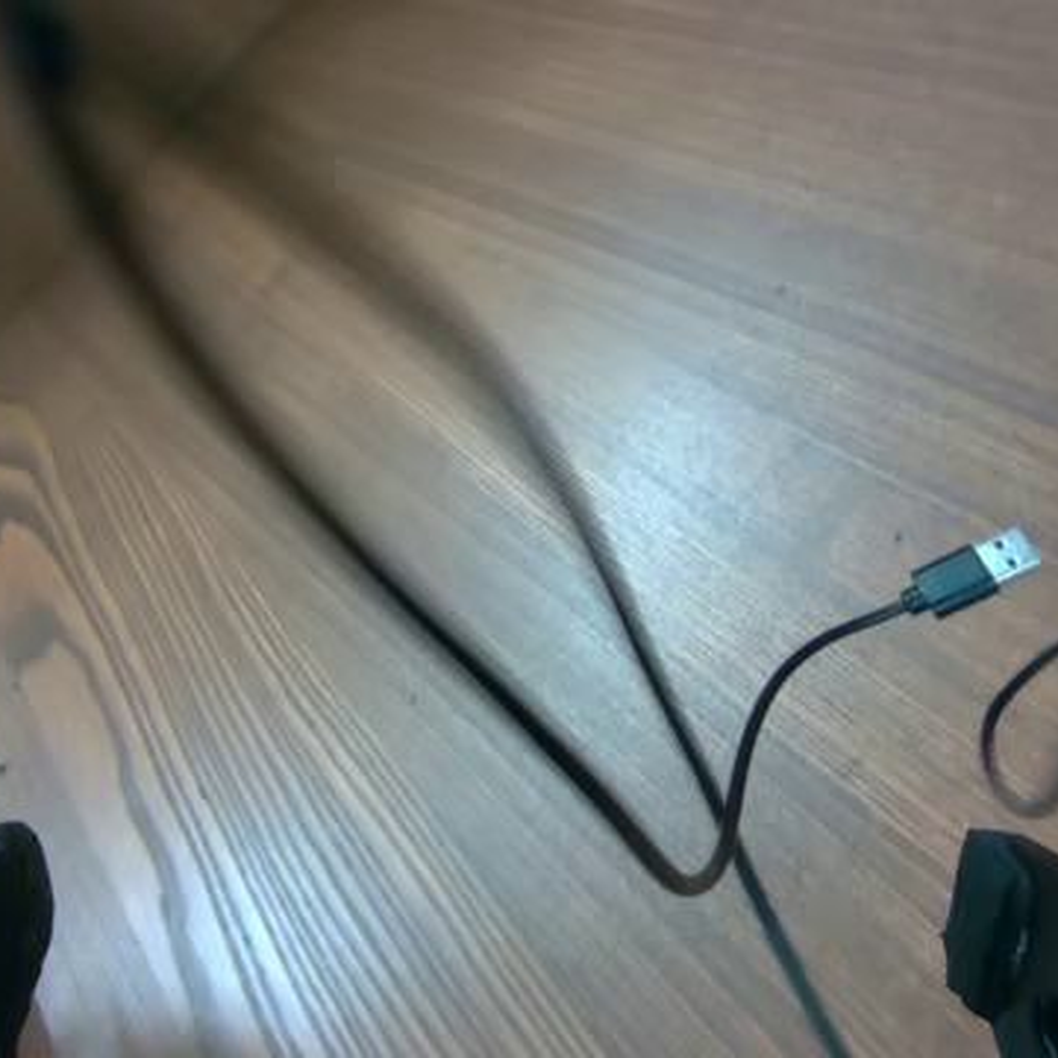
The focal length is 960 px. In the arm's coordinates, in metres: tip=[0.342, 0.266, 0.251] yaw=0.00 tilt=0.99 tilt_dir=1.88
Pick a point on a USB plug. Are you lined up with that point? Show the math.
USB plug: at (956, 577)
Spot straight below the gripper: (863, 989)
Gap right in the image ≈ 0.054 m
Gap up in the image ≈ 0.134 m
Image right, in the arm's axes = (cos(yaw), sin(yaw)) = (cos(0.00), sin(0.00)) = (1.000, 0.000)
Image up, in the arm's axes = (-sin(yaw), cos(yaw)) = (0.000, 1.000)
Move = gap right × image right + gap up × image up = 0.054 × (1.000, 0.000) + 0.134 × (0.000, 1.000) = (0.054, 0.134) m
New position = tip + move = (0.342, 0.266) + (0.054, 0.134) = (0.396, 0.400) m
Length of the move = √(0.054² + 0.134²) = 0.144 m
Lined up (within 0.02 m)? 0.144 ≥ 0.02, so no
